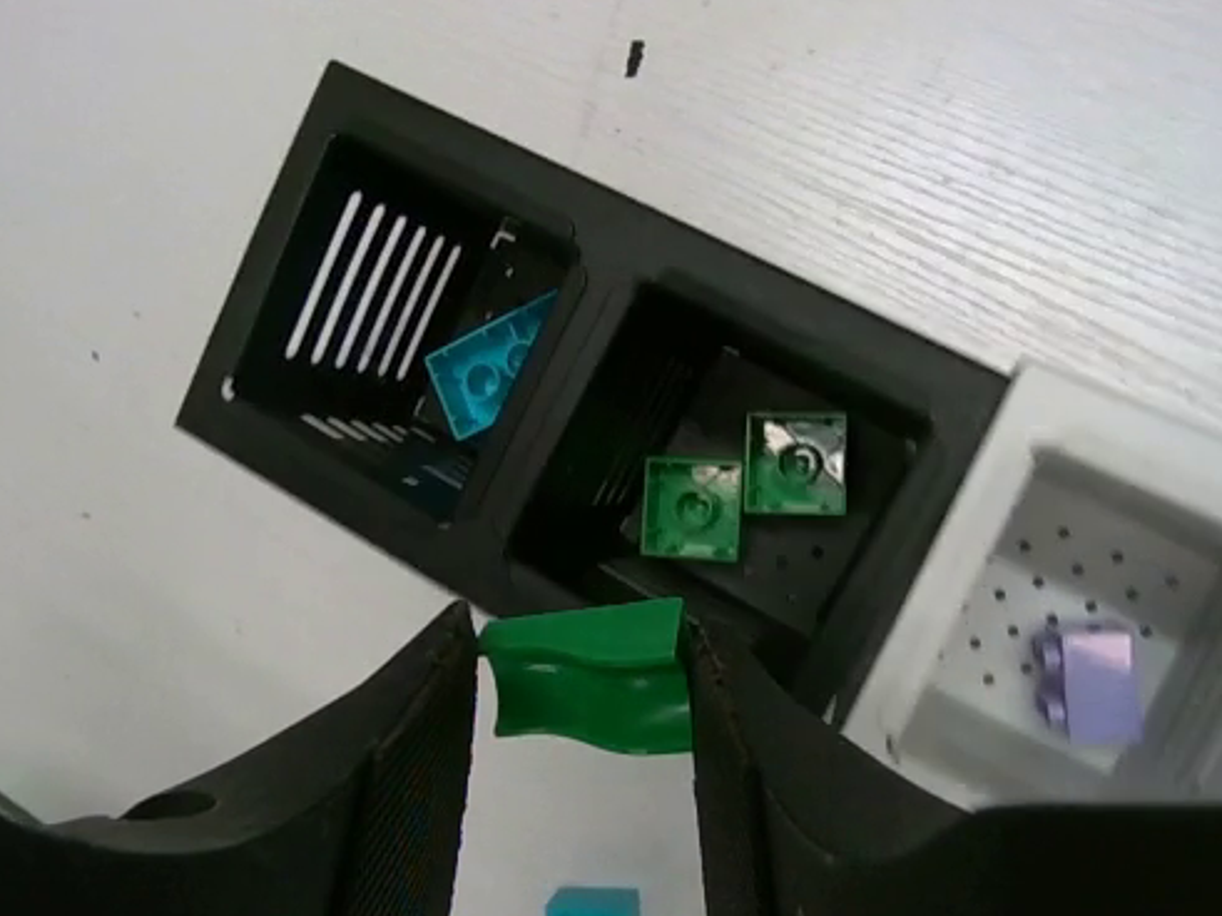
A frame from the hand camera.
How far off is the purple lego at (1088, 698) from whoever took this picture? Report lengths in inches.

About 11 in.

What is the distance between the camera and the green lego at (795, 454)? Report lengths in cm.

About 31 cm.

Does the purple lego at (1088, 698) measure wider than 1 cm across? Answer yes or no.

Yes.

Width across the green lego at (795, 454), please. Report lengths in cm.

About 3 cm.

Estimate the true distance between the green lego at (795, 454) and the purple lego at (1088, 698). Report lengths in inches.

About 4 in.

